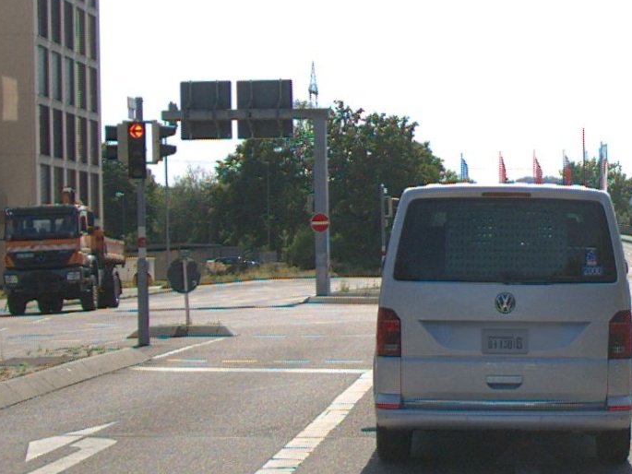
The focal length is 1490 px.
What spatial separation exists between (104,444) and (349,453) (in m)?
1.98

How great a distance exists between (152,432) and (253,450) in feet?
4.63

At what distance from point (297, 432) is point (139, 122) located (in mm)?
10995

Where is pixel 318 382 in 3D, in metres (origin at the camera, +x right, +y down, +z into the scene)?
(0.04, 1.54, 16.70)

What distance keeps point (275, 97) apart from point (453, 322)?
40.0m

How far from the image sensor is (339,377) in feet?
57.0

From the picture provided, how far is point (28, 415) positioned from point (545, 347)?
5882mm

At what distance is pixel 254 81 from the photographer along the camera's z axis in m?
49.5

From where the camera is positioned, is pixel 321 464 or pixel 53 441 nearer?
pixel 321 464

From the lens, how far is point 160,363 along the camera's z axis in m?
19.4

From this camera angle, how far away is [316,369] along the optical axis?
18537 millimetres

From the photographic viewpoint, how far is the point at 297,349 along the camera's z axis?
21.9 meters

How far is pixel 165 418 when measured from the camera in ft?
44.6

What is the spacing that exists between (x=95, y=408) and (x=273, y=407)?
5.41 feet

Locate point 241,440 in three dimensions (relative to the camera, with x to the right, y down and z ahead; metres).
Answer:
(-0.58, 1.53, 12.02)

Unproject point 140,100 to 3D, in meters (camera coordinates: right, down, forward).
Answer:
(-2.57, -1.92, 22.85)

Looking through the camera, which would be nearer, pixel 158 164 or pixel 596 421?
pixel 596 421

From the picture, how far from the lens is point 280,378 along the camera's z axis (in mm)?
17134

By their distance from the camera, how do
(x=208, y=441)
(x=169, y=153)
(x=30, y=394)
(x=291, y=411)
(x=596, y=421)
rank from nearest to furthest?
(x=596, y=421) < (x=208, y=441) < (x=291, y=411) < (x=30, y=394) < (x=169, y=153)

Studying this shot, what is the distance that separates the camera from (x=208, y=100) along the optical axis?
49.7m

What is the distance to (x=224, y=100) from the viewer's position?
163ft

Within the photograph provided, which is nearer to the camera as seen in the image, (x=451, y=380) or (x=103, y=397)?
(x=451, y=380)

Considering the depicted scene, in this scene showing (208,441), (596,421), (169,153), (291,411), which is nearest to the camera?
(596,421)
